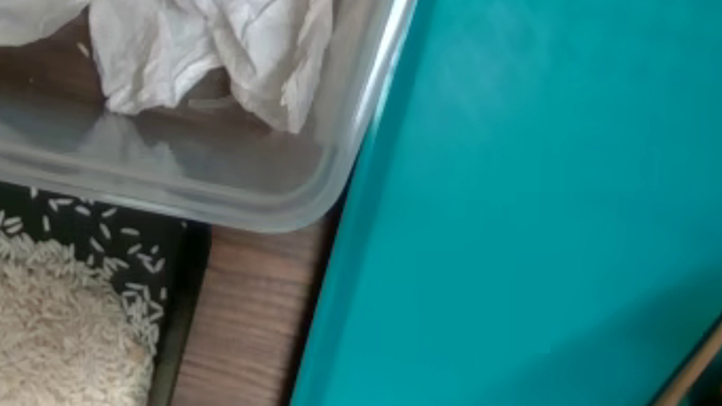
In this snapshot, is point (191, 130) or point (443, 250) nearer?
point (191, 130)

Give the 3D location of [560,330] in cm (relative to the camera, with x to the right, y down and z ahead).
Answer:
(8.7, 5.7, 31.1)

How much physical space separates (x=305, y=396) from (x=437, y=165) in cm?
11.2

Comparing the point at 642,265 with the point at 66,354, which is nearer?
the point at 66,354

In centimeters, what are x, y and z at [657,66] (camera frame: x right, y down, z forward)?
(12.3, -5.7, 29.3)

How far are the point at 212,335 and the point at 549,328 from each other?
14.7 centimetres

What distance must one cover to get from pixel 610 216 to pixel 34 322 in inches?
9.64

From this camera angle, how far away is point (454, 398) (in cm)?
31.0

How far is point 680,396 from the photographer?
12.96 inches

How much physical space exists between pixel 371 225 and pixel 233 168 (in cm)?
9.3

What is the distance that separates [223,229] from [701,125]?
8.16 inches

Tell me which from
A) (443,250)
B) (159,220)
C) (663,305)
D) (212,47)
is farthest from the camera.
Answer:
(663,305)

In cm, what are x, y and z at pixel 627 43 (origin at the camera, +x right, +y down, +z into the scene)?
(10.9, -6.6, 28.9)

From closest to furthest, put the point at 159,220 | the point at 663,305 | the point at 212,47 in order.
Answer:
the point at 212,47 < the point at 159,220 < the point at 663,305

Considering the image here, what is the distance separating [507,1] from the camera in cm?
27.6

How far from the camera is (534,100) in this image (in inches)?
11.28

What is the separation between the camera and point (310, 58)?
0.715 ft

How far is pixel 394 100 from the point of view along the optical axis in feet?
0.903

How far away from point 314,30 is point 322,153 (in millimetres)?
56

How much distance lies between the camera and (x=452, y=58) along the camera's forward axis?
277 mm

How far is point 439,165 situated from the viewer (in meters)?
0.286

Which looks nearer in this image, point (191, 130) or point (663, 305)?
point (191, 130)

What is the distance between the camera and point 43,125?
0.680ft
